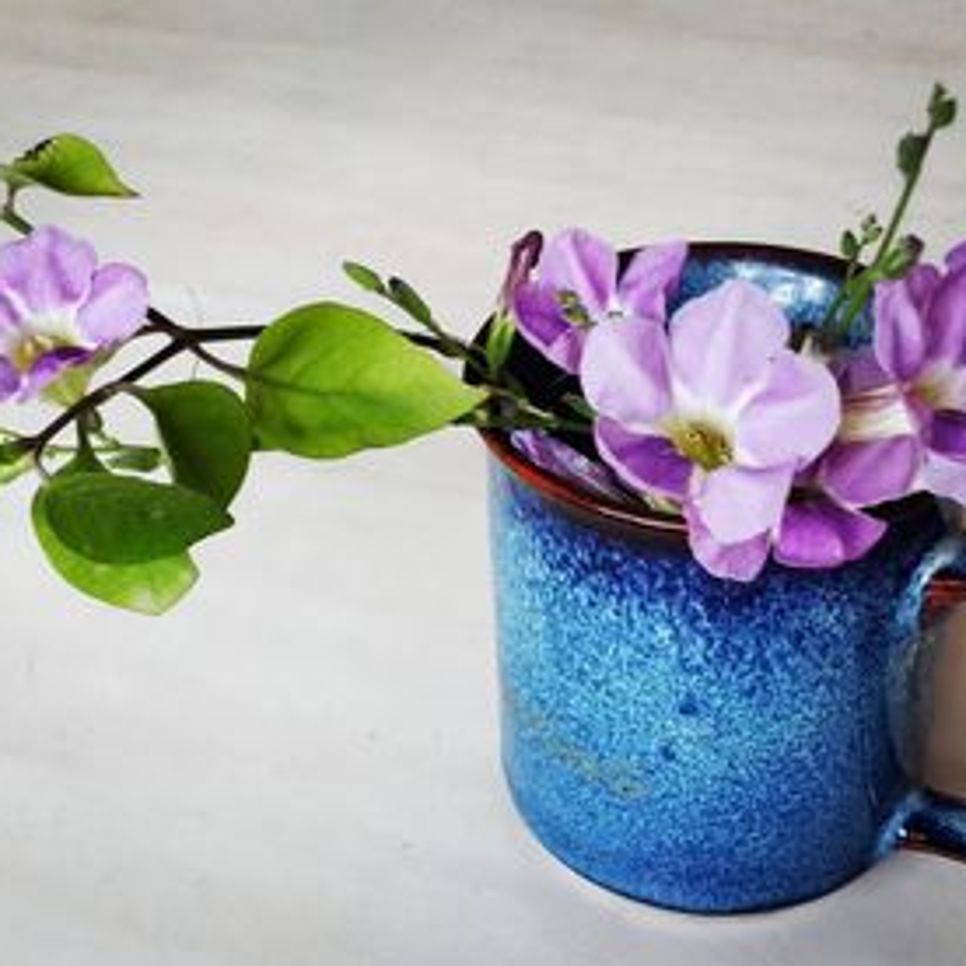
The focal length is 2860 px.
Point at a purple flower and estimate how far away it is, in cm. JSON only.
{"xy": [719, 425], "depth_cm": 48.9}
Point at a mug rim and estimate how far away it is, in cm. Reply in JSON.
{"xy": [642, 512], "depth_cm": 51.8}
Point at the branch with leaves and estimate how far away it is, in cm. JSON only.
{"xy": [194, 421], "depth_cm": 49.7}
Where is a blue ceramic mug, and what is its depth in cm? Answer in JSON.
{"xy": [768, 687], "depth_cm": 54.0}
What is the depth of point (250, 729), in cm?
64.8
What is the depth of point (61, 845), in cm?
61.7
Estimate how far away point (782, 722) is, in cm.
54.6
